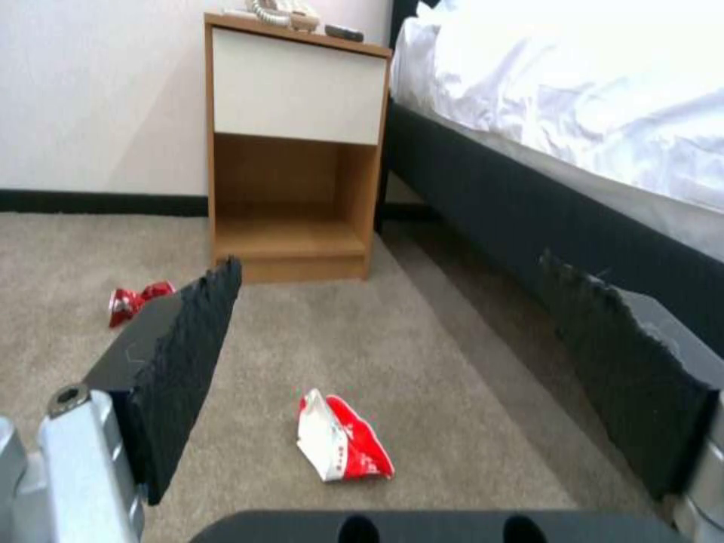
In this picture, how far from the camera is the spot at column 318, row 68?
29.8 in.

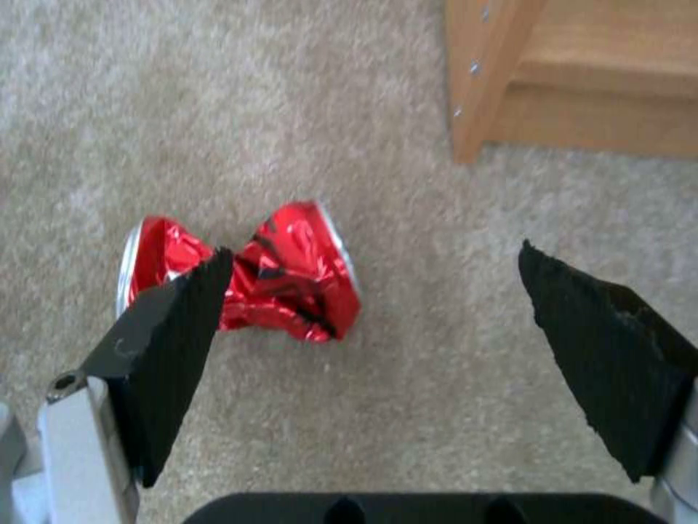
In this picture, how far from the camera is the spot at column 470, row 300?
8.4 in.

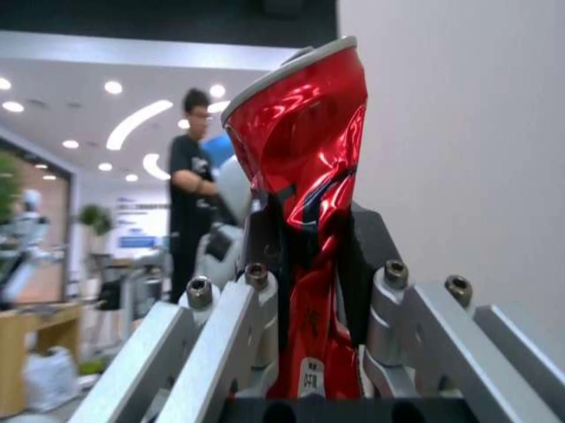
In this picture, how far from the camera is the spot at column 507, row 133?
26.1 in.

